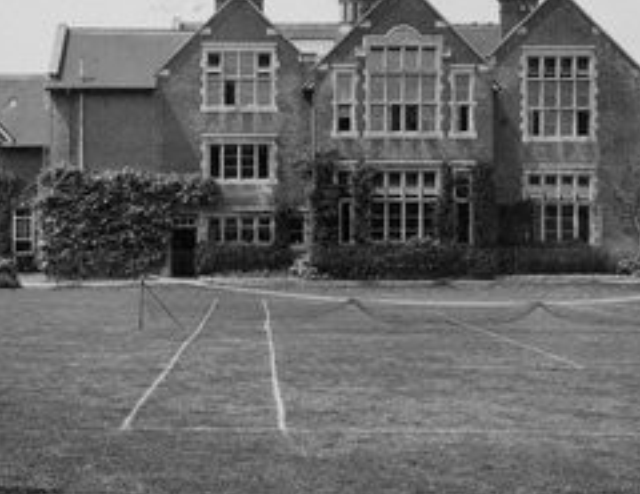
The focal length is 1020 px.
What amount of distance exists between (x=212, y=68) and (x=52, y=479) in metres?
36.1

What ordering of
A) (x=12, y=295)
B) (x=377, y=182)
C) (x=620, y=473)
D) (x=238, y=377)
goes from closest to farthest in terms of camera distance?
(x=620, y=473), (x=238, y=377), (x=12, y=295), (x=377, y=182)

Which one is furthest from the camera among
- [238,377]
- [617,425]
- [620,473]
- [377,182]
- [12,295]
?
[377,182]

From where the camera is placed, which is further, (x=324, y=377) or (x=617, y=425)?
(x=324, y=377)

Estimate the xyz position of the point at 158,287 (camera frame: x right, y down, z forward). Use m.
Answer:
(-6.00, 1.47, 37.77)

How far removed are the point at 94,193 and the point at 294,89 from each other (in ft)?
31.8

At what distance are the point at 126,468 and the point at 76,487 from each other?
2.35 feet

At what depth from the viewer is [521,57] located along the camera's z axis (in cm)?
4452

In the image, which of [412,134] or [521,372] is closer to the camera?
[521,372]

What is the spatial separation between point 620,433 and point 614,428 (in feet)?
1.03

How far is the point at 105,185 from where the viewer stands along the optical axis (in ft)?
141

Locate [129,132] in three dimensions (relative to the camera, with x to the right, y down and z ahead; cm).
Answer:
(-849, -512, 4490)

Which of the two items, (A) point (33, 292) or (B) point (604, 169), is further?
(B) point (604, 169)

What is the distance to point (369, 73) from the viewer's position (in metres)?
43.5

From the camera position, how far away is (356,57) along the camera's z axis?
43465mm

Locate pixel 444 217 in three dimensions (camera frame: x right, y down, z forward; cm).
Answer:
(521, -126, 4274)

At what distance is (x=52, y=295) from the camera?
35.0 metres

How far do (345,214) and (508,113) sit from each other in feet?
28.1

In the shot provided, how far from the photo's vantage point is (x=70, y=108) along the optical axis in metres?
45.0

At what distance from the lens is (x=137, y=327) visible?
23014 millimetres

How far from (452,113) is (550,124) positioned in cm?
462

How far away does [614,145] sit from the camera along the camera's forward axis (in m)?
44.4

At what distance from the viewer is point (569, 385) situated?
15.1m
